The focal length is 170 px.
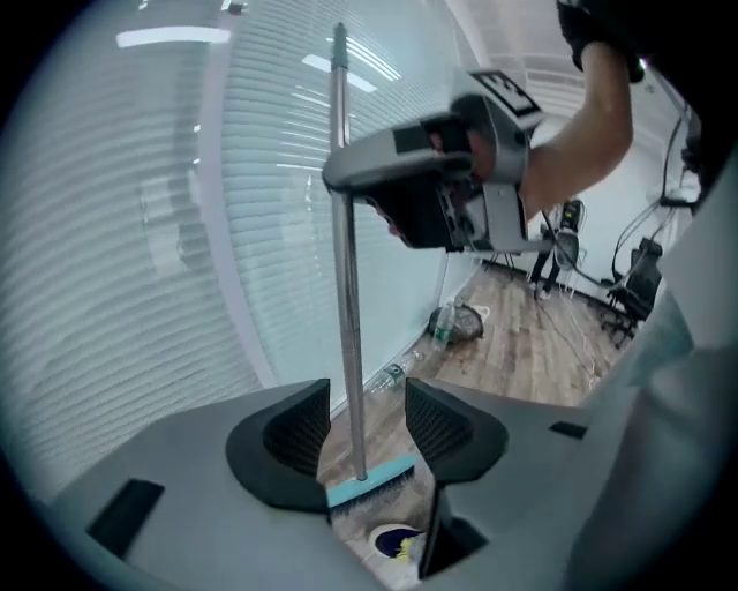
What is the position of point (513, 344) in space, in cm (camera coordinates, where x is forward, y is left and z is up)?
(100.2, -100.9, -34.9)

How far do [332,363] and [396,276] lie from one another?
14.93 inches

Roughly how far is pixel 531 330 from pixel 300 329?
1.687 meters

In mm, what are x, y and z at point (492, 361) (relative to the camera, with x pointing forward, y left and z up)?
(878, -729, -399)

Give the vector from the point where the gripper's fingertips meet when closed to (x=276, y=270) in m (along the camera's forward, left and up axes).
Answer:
(0.188, 0.183, 0.099)

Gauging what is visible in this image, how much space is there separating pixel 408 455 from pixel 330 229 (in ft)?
2.461

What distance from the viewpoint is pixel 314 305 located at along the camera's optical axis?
0.396m

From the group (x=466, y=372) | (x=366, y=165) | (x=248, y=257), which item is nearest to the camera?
(x=366, y=165)

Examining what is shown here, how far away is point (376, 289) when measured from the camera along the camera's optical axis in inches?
22.81

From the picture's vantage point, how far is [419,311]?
97.6 centimetres

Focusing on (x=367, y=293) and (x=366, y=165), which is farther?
(x=367, y=293)

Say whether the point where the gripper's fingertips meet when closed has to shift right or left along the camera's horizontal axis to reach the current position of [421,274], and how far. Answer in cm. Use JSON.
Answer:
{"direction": "right", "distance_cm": 24.3}

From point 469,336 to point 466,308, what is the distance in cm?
17.7

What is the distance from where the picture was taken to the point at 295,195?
0.276 meters

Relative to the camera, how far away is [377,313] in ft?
2.084

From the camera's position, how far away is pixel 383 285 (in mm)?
605

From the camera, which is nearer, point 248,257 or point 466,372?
point 248,257

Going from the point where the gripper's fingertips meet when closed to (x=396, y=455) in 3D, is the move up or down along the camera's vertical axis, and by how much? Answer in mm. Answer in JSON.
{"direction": "down", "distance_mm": 506}

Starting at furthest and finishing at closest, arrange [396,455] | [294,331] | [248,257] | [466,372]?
[466,372]
[396,455]
[294,331]
[248,257]

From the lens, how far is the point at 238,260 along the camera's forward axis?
23.8 cm

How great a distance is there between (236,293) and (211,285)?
0.146 feet

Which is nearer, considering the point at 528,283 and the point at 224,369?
the point at 224,369

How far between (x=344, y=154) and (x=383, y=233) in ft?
1.387

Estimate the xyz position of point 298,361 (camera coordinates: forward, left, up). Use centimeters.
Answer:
(40.8, 18.4, -17.0)

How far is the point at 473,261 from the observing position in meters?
2.012

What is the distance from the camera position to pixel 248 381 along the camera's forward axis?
306mm

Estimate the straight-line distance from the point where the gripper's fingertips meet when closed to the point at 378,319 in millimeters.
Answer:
549
